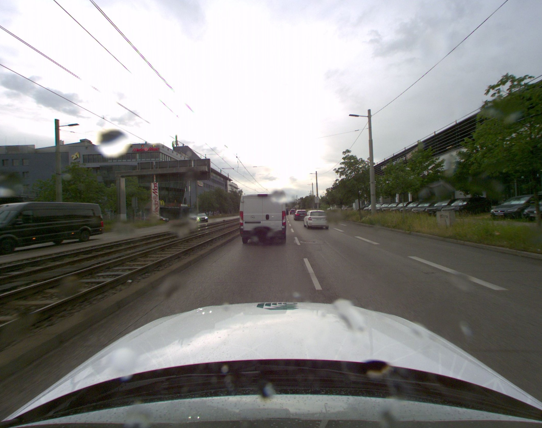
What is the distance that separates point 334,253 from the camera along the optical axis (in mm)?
8517

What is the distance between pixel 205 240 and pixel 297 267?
7971 millimetres

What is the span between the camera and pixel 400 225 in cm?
1643

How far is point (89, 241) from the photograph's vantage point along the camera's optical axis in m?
16.9

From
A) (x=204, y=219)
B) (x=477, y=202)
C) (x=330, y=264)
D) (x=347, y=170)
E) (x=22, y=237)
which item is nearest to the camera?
(x=330, y=264)

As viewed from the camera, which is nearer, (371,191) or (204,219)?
(371,191)

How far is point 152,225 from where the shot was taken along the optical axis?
38077 millimetres

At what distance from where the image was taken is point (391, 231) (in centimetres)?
1594

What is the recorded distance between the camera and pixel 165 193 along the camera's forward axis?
2915 inches

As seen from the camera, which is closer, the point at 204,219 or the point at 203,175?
the point at 203,175

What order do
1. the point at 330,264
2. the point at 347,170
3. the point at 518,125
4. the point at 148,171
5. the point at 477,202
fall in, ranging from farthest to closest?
the point at 148,171 → the point at 347,170 → the point at 477,202 → the point at 518,125 → the point at 330,264

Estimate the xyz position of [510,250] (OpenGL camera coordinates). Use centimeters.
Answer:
(770, -117, -793)

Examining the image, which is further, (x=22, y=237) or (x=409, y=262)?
(x=22, y=237)

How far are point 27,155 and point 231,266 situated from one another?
91421 mm

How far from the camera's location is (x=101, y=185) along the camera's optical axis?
2993cm

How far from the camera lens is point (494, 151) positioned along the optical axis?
8788 millimetres

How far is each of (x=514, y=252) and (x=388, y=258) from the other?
408 centimetres

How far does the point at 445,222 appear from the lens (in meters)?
12.8

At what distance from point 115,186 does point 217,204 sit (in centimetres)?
4427

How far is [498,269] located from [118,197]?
3611 cm

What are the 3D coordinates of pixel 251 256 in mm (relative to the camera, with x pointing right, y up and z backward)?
(-635, -1391, -8228)

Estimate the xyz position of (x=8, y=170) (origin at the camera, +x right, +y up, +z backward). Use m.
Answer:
(-71.55, 11.71, -68.33)

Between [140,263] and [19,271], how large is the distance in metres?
3.59
